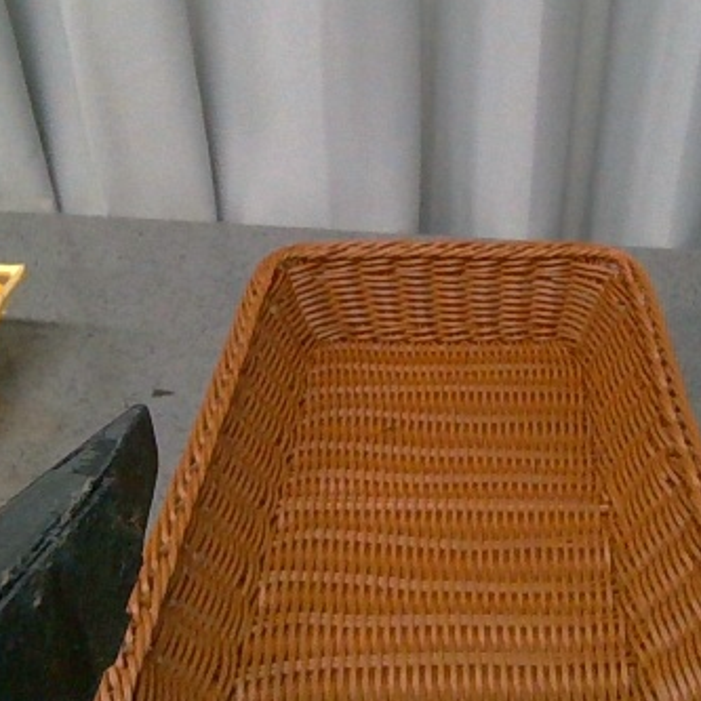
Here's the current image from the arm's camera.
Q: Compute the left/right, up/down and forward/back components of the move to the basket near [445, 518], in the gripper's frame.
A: 0.6 cm right, then 27.1 cm down, then 22.6 cm forward
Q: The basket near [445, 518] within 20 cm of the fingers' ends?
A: no
